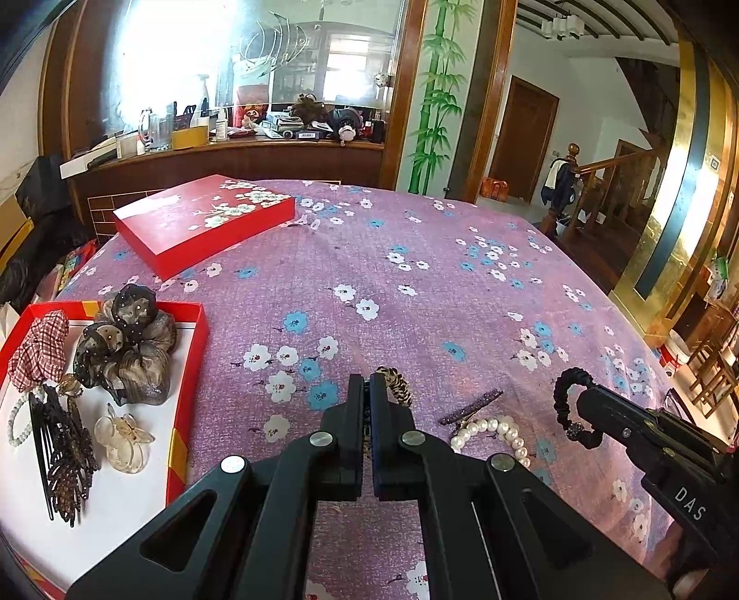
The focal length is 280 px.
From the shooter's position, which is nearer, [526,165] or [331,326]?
[331,326]

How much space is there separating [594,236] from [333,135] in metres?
2.852

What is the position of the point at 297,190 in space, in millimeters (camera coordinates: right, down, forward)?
(-135, -230, 504)

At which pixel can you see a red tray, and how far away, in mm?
[187,393], 158 mm

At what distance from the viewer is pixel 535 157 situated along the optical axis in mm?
3525

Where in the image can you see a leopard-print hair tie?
[398,386]

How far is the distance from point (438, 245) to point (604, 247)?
106.73 inches

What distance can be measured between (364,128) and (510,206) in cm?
366.6

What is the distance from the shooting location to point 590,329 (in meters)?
0.309

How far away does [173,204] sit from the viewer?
34.2 cm

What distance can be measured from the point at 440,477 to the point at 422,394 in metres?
0.149

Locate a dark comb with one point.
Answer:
(60, 457)

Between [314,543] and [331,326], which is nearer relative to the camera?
[314,543]

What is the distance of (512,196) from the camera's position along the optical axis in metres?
3.941

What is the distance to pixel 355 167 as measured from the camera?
2.223 feet

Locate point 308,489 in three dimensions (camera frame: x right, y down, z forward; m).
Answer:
(-0.015, 0.045, 0.060)

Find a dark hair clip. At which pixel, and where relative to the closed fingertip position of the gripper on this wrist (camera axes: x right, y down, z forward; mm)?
[471,406], offset (81, 41, 71)

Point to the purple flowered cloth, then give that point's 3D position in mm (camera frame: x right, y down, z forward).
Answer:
(416, 277), at (58, -37, 334)

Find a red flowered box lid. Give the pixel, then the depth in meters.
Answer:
(203, 222), 0.308 meters

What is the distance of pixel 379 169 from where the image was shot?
2.282 feet

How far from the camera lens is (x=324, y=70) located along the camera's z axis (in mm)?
602

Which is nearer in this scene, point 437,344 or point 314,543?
point 314,543

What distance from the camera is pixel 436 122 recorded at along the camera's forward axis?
28.52 inches
